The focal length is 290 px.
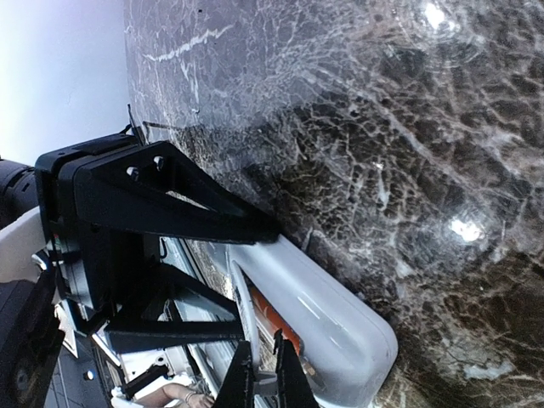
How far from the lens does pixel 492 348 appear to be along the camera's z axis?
0.161 feet

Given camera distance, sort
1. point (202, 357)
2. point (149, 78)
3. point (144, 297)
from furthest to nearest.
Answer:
point (202, 357) > point (149, 78) > point (144, 297)

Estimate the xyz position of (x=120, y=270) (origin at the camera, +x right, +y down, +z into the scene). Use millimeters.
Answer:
(-79, 36, 143)

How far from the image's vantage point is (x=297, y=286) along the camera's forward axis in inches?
3.72

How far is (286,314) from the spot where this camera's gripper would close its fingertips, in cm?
1.6

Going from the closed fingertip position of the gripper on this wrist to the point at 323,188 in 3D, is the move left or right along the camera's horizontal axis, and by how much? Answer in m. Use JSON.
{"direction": "right", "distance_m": 0.019}

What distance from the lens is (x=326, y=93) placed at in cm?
8.0

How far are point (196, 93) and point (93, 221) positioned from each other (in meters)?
0.115

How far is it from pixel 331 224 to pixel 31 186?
6.08 inches

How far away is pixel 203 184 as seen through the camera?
0.130 m

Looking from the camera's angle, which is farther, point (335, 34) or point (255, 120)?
point (255, 120)

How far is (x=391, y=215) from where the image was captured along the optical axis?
72 millimetres

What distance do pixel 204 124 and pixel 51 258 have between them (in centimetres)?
12.0

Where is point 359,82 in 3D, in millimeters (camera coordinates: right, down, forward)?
(25, -32, 69)

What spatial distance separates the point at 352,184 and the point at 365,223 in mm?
12

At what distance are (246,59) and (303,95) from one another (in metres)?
0.041

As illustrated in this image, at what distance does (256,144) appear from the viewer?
0.415 ft

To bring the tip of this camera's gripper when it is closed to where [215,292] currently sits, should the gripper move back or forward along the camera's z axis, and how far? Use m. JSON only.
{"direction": "forward", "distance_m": 0.063}

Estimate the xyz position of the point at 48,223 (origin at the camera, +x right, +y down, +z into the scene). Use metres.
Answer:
(-0.093, 0.008, 0.102)

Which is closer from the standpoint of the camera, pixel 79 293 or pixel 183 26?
pixel 79 293

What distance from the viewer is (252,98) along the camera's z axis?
11.8 cm

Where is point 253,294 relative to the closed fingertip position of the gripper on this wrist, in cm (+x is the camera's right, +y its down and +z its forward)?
(-0.4, -1.6, 1.9)

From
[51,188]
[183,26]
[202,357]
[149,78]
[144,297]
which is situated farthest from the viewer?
[202,357]

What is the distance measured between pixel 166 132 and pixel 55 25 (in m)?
0.472

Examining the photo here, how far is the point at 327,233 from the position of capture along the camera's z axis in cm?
9.8

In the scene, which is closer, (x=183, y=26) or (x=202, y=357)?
(x=183, y=26)

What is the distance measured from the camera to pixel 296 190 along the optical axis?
0.108m
